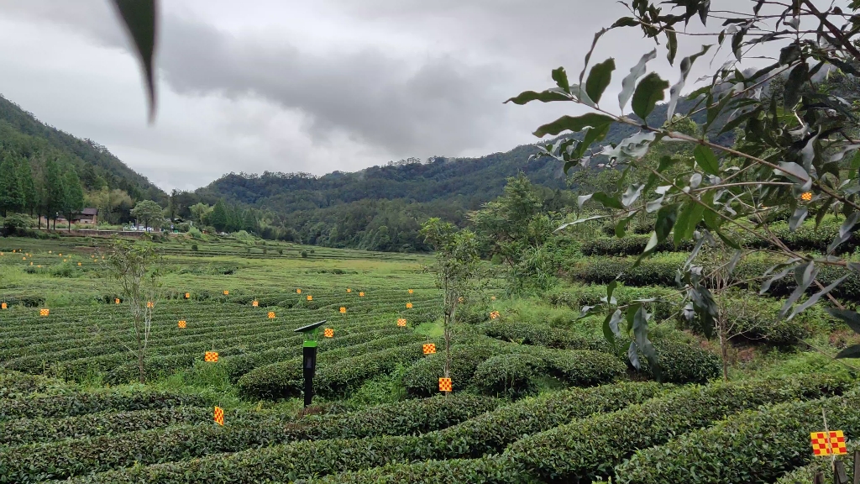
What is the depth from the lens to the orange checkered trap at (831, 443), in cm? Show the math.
Edges: (811, 443), (845, 443)
True size parallel to the image plane ~ 21.6 cm
Size in pixels = 845 - 811 = 34 px
Focal length ~ 490 px
Depth = focal length * true size / size in pixels = 490 * 21.6 / 34 = 311.3 cm
